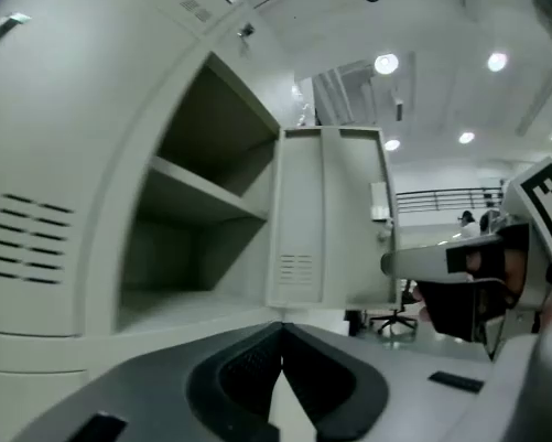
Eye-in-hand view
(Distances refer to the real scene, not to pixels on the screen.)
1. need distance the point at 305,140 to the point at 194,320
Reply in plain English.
About 43 centimetres.
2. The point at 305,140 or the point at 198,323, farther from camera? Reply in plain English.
Farther: the point at 305,140
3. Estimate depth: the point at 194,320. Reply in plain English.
Around 18 centimetres.
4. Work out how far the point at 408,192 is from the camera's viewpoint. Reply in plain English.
Its depth is about 504 centimetres.
